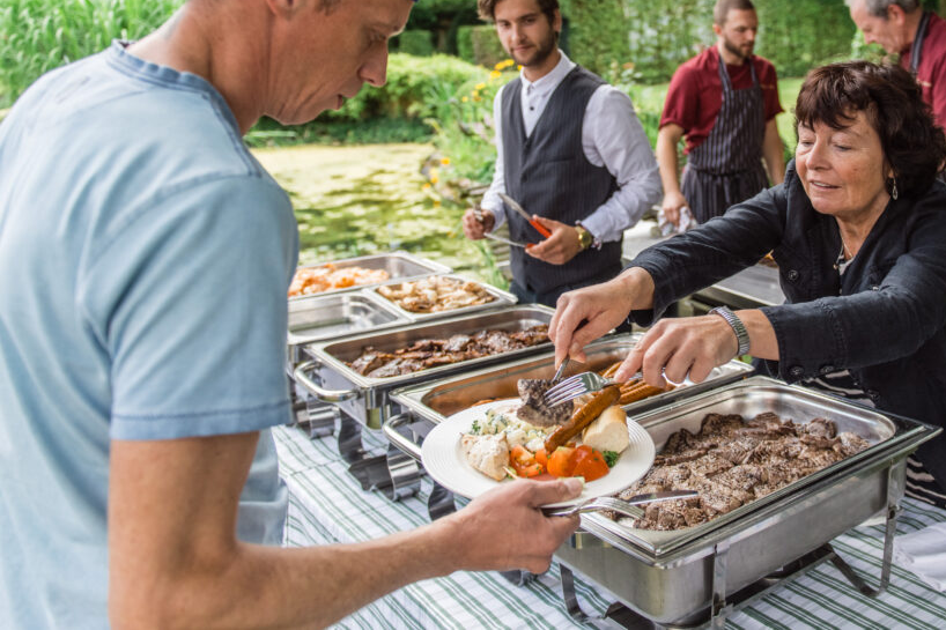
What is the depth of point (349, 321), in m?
2.631
